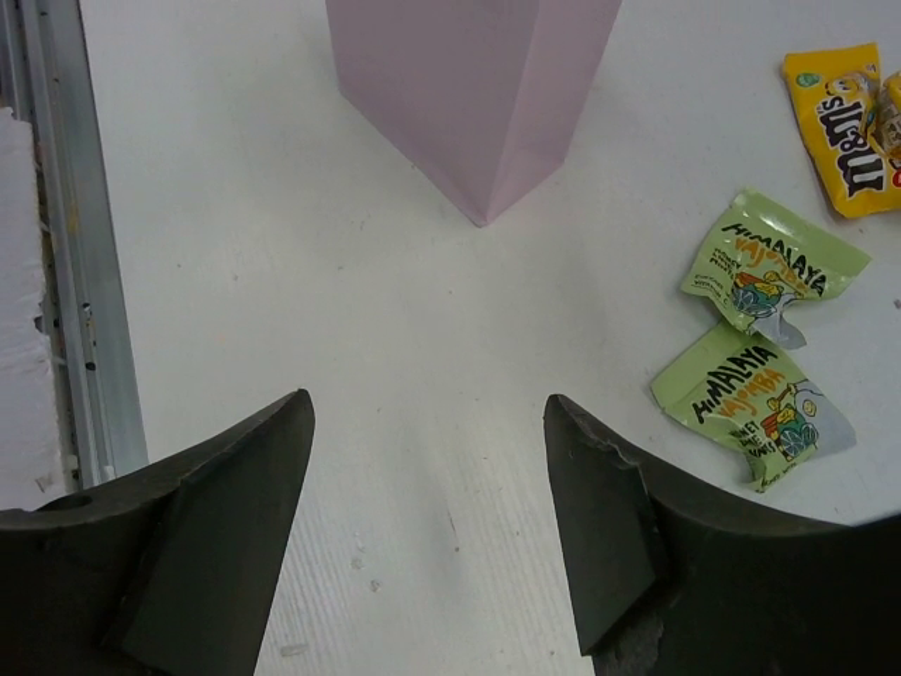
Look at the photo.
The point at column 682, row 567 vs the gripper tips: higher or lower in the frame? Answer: lower
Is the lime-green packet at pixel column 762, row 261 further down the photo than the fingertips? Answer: no
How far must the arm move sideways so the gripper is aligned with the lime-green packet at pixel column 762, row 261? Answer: 20.6 cm right
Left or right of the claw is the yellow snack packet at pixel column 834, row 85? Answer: right
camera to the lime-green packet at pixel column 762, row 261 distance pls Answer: 35.3 cm
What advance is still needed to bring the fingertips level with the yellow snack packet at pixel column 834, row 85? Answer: 31.2 cm
